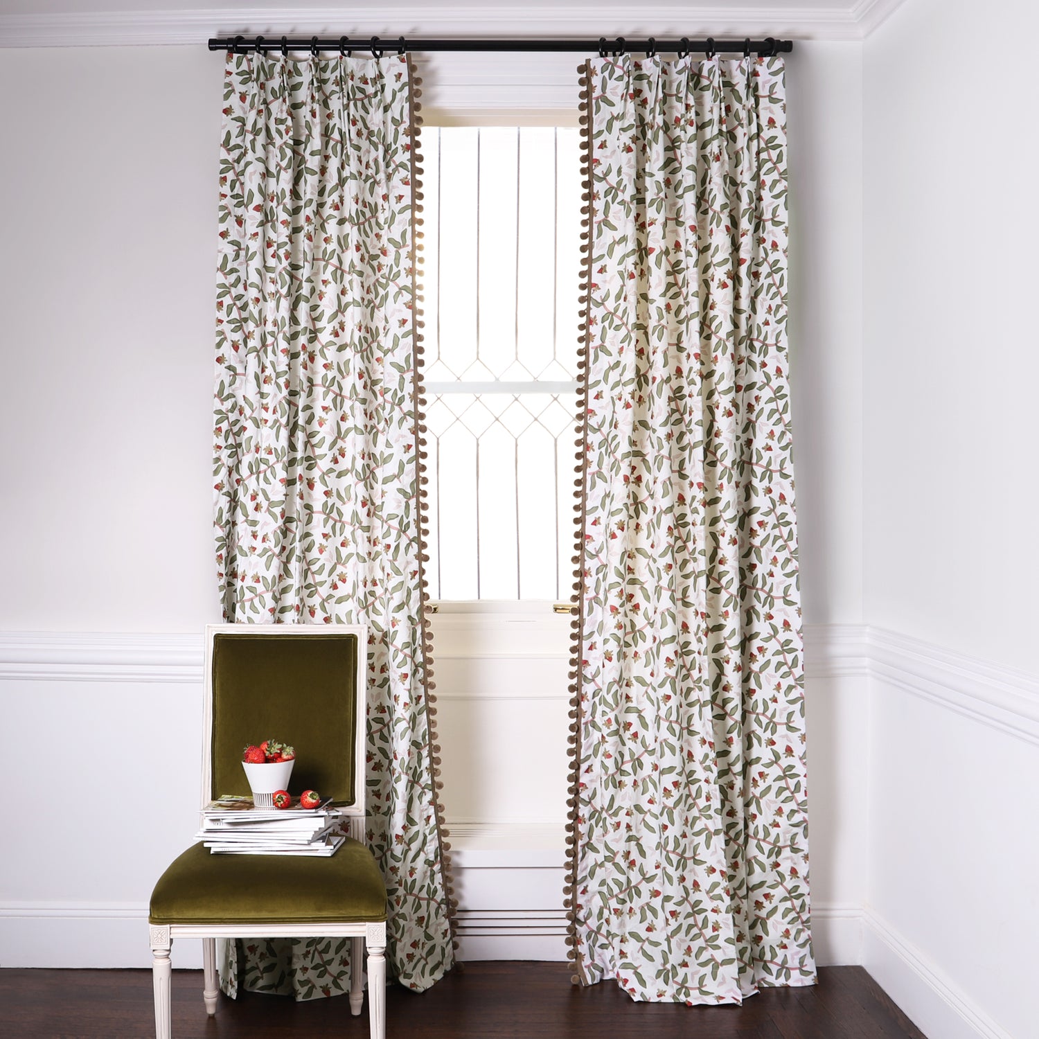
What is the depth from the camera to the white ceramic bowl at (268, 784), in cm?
215.8
